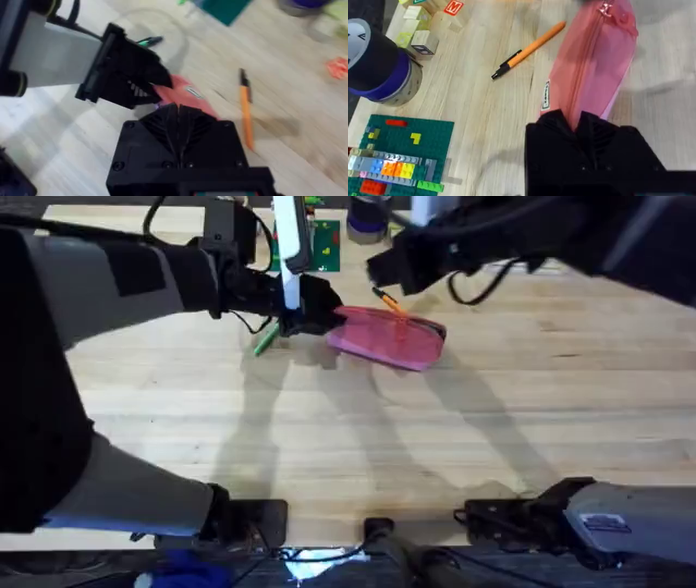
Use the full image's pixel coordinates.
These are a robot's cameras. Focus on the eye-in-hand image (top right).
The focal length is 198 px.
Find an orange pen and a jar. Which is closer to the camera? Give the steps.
Orange pen: pixel (530, 48), depth ≈ 30.6 cm
Jar: pixel (375, 67), depth ≈ 27.3 cm
Depths: 27.3 < 30.6
Closer to the camera: jar
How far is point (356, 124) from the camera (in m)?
0.342
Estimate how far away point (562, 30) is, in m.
0.314
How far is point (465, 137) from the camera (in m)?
0.291
